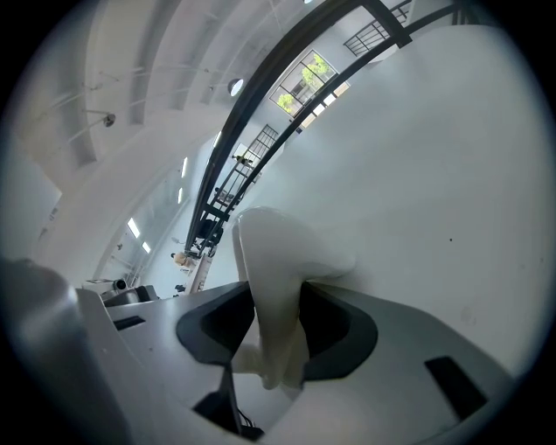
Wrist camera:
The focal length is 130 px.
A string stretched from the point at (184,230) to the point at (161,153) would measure 5.60 m.
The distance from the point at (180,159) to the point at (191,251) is 2.74 m.
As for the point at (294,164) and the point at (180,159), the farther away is the point at (180,159).
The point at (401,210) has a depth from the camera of 0.09 m.
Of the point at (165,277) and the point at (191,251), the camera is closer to the point at (191,251).
